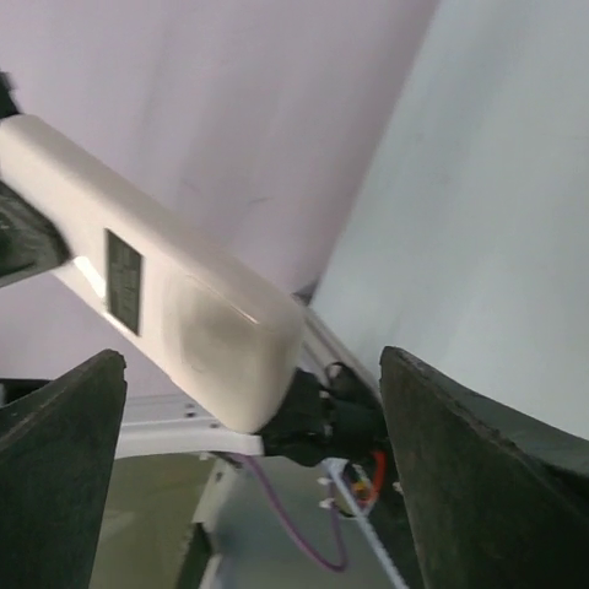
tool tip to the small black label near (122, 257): 2.0in.
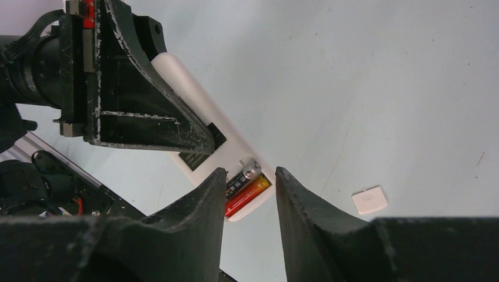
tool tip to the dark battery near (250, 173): 1.3in.
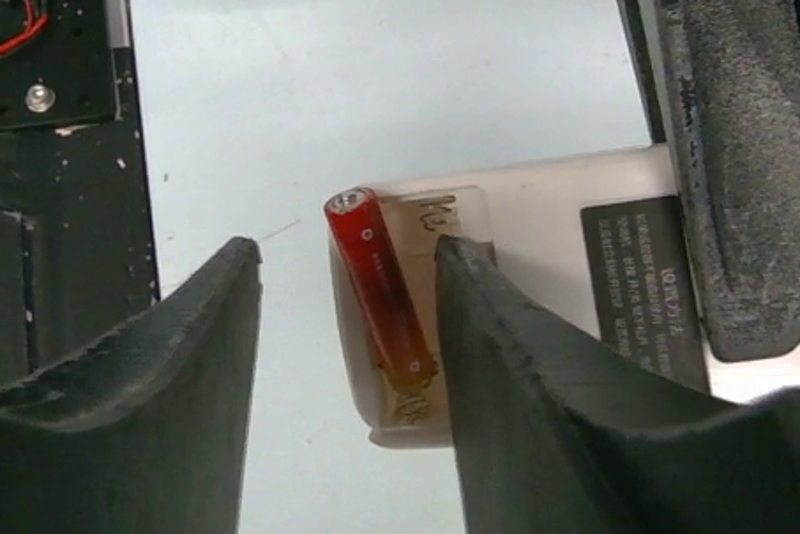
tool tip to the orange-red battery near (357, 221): 0.4in.
